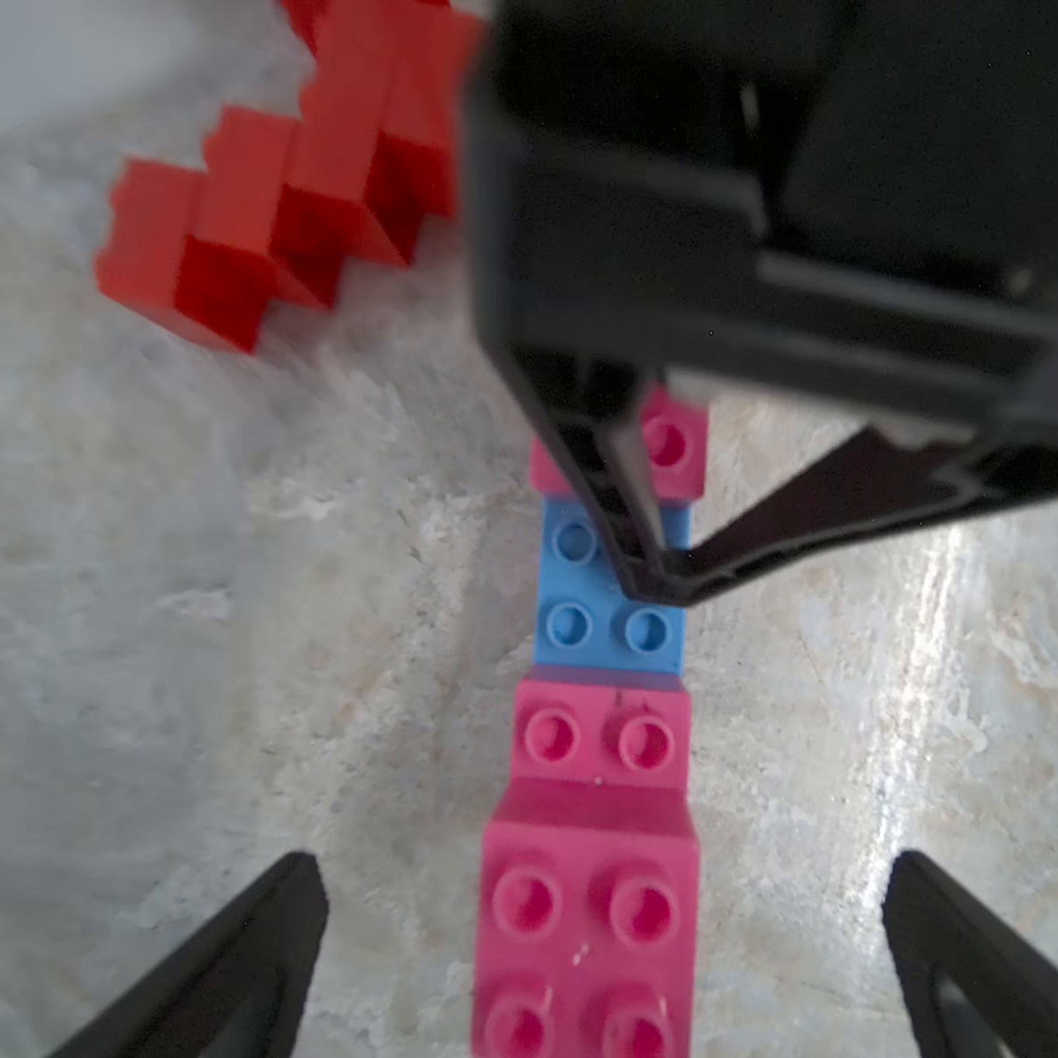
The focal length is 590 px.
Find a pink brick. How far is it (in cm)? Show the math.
Location: (592, 853)
Edges: (479, 916), (695, 927)
Span in pixels = √((695 - 479)² + (927 - 916)²) = 216 px
True span ≈ 3.1 cm
Depth = focal length × true span / span in pixels = 590 × 3.1 / 216 = 8.5 cm
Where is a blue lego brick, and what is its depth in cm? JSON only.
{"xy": [597, 629], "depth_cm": 12.2}
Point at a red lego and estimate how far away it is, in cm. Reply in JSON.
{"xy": [162, 273], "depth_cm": 13.8}
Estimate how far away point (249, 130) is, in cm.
13.8
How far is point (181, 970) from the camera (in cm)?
6.8
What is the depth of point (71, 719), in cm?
16.6
